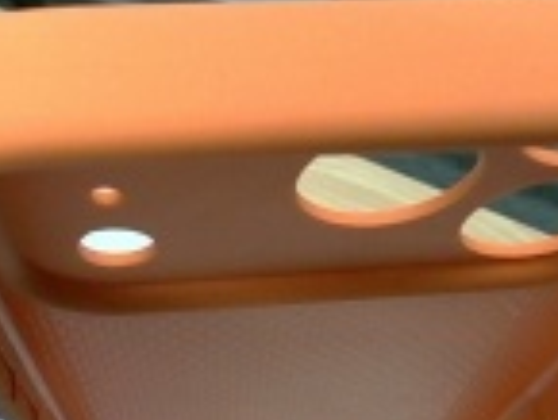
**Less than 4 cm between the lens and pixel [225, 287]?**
nope

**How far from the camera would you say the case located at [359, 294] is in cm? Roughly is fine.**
About 8 cm.

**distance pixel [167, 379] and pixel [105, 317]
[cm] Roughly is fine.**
Just about 2 cm.

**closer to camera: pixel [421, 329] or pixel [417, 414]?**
Should be pixel [421, 329].

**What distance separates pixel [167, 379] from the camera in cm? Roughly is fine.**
The depth is 9 cm.

